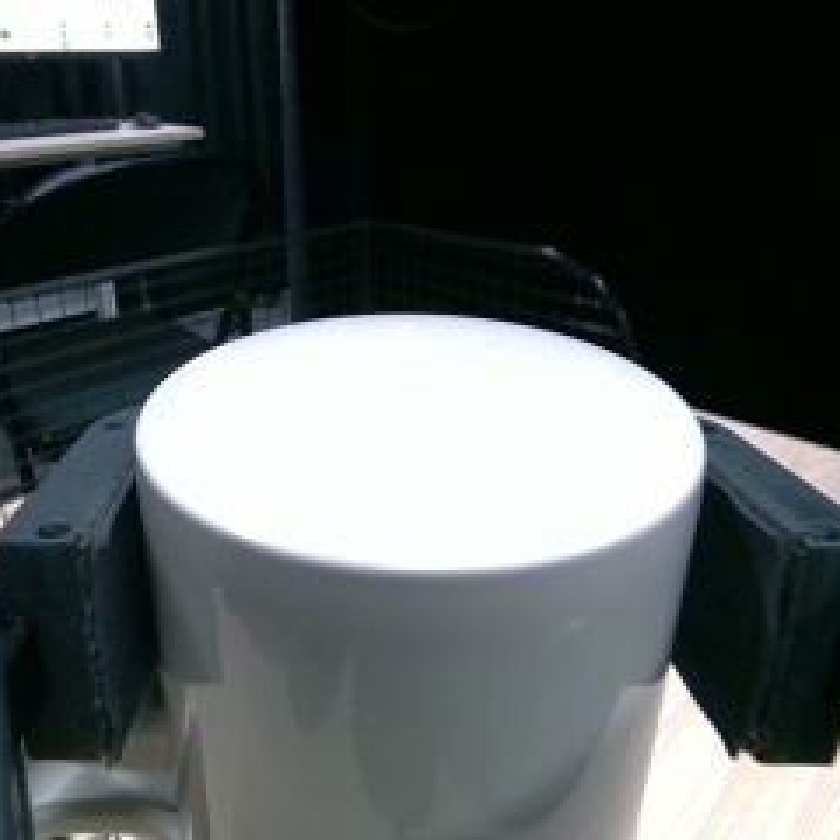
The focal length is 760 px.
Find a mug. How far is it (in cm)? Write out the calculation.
Pixel: (421, 474)
Edges: (152, 577), (684, 577)
Apparent span = 684 - 152 = 532 px
Real span: about 5.2 cm
Depth = focal length * real span / apparent span = 760 * 5.2 / 532 = 7.4 cm
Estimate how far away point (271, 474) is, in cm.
7.2
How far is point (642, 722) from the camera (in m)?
0.077
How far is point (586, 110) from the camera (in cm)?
126.8
